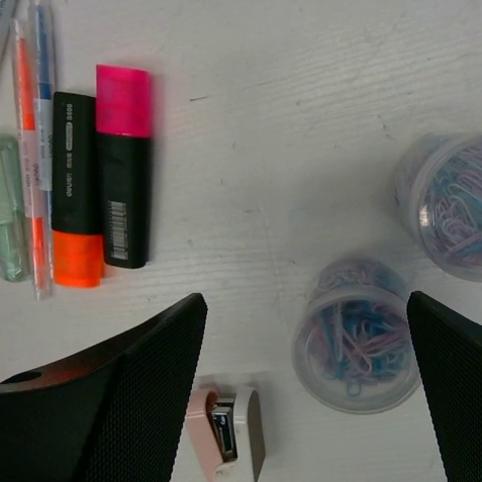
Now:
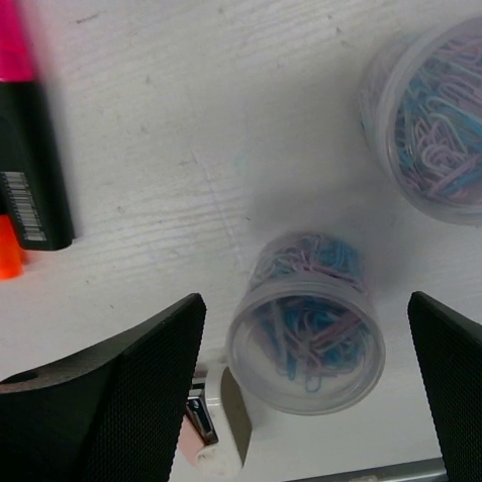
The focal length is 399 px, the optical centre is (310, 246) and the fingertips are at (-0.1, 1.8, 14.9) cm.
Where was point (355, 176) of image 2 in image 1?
[386, 237]
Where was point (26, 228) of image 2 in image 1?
[115, 248]
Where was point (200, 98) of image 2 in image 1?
[271, 163]
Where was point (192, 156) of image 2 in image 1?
[257, 206]
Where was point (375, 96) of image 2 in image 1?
[410, 177]
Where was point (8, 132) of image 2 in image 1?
[122, 172]
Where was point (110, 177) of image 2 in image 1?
[188, 215]
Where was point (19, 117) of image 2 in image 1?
[133, 162]
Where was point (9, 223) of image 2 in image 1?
[101, 242]
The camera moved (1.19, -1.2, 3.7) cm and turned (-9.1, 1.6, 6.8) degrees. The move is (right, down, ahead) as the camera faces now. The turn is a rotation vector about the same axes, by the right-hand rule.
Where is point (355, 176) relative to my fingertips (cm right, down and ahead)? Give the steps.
In image 1: (386, 237)
Lens distortion: small
Without the rotation = (386, 237) rotated by (9.1, -1.6, -6.8) degrees = (370, 165)
Shift in x = 370 - 355 = 15 px
Pixels from centre = 370 - 310 = 60 px
Depth = (focal length * move right - pixels from centre * move ahead) / shift = (399 * 1.19 - 60 * 3.7) / 15 = (474.81 - 222) / 15 = 252.81 / 15 = 16.9 cm
Right of the camera = (x - centre x) * depth / focal length = (355 - 310) * 16.9 / 399 = 1.9 cm
Down from the camera = (y - centre y) * depth / focal length = (176 - 246) * 16.9 / 399 = -3.0 cm
From the fingertips = (right, down, depth) - fingertips = (1.9, -3.0, 16.9) - (-0.1, 1.8, 14.9) = (2.0, -4.8, 2.0) cm
Is that point where the fingertips would close? no
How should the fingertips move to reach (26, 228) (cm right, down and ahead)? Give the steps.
In image 1: (115, 248)
Lens distortion: small
Without the rotation = (115, 248) rotated by (9.1, -1.6, -6.8) degrees = (97, 208)
Shift in x = 97 - 26 = 71 px
Pixels from centre = 97 - 310 = -213 px
Depth = (focal length * move right - pixels from centre * move ahead) / shift = (399 * 1.19 - (-213) * 3.7) / 71 = (474.81 - (-788.1)) / 71 = 1262.91 / 71 = 17.8 cm
Right of the camera ~ -12.9 cm
Down from the camera ~ -0.8 cm
From the fingertips = (right, down, depth) - fingertips = (-12.9, -0.8, 17.8) - (-0.1, 1.8, 14.9) = (-12.8, -2.6, 2.9) cm
Is that point where the fingertips would close? no
